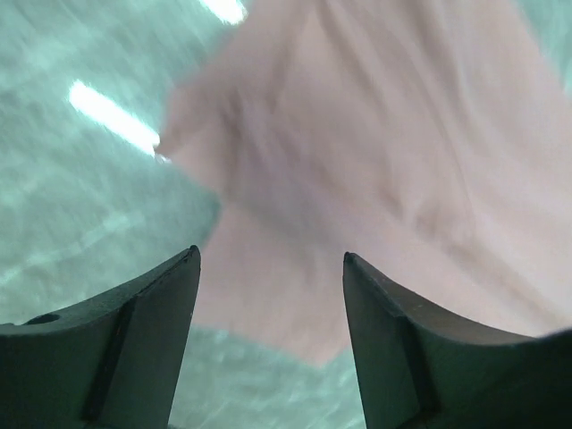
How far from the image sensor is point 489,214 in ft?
0.95

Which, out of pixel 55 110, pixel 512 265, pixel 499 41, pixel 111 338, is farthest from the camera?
pixel 512 265

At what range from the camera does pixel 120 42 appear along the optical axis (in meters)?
0.20

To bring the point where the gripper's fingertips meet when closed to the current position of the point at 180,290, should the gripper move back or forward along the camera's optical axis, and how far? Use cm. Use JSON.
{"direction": "back", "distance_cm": 2.8}

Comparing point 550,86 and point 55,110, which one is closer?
point 55,110

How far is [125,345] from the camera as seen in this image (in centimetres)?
8.1

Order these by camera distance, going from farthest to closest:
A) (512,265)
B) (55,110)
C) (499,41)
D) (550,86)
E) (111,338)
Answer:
1. (512,265)
2. (550,86)
3. (499,41)
4. (55,110)
5. (111,338)

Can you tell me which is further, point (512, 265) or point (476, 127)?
point (512, 265)

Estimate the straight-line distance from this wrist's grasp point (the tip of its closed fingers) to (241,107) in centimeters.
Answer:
12.0

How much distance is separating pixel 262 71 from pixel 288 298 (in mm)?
181

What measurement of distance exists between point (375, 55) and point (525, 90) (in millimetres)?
123

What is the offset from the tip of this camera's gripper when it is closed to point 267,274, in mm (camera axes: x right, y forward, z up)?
(-8, 138, -30)

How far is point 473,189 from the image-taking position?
0.28 metres

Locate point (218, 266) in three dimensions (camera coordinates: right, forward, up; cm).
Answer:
(-5.2, 27.7, -3.9)

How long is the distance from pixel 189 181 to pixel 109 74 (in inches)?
3.16

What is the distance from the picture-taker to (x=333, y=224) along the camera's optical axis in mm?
267

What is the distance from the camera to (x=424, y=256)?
0.29 m

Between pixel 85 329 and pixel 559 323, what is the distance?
45.9cm

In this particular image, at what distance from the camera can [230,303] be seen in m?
0.29

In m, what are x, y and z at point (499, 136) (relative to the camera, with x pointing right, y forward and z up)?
(0.163, 0.263, 0.061)

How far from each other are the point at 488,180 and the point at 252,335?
9.32 inches

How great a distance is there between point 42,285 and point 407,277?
29.2cm

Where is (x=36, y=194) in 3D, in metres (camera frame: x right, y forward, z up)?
(-0.165, 0.229, 0.015)

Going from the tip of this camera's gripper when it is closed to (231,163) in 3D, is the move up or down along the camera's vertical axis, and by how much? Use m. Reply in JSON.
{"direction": "up", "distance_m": 0.055}

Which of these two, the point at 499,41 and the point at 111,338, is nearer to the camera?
the point at 111,338

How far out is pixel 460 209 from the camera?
281 mm

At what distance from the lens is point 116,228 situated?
0.25 m
